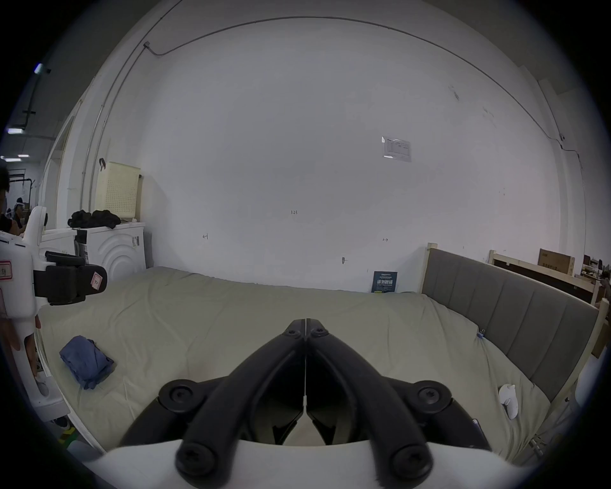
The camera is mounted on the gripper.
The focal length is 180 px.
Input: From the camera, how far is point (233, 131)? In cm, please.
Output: approx. 108.7 cm
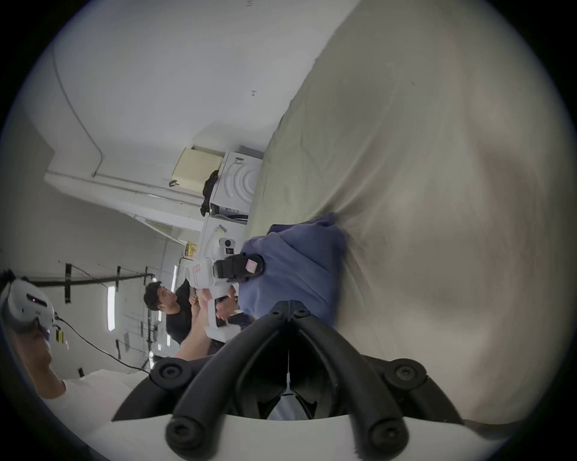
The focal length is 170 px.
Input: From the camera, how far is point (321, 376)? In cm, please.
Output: approx. 5.2 cm
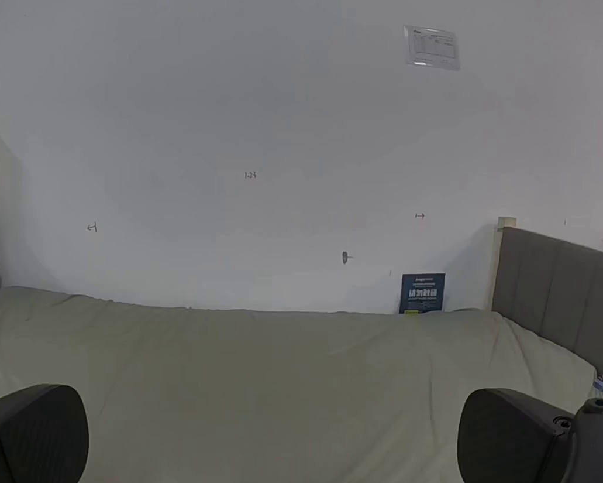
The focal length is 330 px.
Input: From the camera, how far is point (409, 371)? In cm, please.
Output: approx. 73.5 cm
